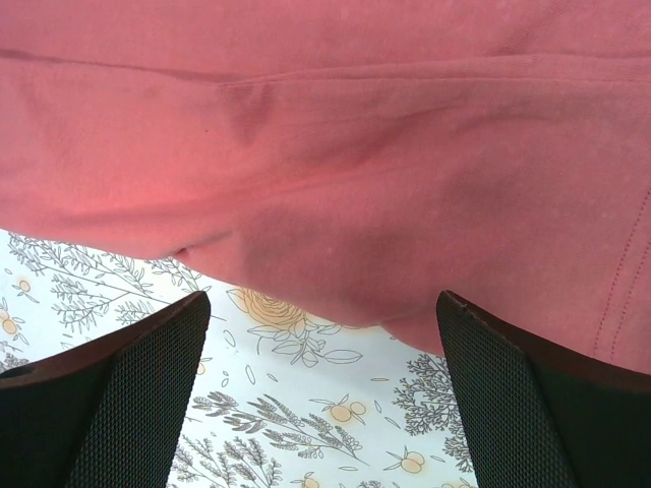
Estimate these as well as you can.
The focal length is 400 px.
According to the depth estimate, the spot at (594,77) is 143 millimeters from the camera.
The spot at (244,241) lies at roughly 190 millimeters from the camera.
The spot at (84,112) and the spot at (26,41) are 45 millimeters apart.
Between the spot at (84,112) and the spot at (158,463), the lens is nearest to the spot at (158,463).
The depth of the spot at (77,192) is 224 millimeters.
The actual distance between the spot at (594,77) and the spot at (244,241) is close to 155 millimeters.
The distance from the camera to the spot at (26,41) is 203 millimeters.
